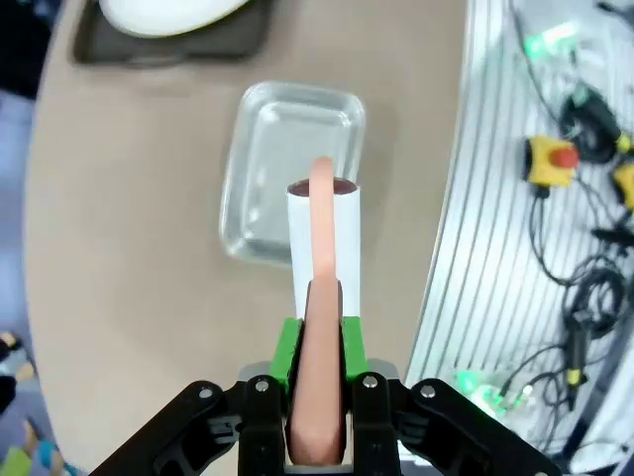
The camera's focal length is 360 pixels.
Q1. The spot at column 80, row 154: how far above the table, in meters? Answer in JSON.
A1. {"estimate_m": 0.000}

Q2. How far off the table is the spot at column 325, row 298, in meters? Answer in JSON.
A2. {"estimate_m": 0.262}

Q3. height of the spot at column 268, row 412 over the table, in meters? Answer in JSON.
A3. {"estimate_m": 0.330}

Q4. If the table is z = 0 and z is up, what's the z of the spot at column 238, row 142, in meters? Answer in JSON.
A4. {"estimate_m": 0.050}

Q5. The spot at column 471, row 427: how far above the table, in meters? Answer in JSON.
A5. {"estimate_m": 0.338}

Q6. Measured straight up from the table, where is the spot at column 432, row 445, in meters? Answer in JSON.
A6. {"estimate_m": 0.329}

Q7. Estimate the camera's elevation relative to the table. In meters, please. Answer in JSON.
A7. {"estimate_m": 0.417}

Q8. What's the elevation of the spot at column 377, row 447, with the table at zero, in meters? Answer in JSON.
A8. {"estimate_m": 0.344}

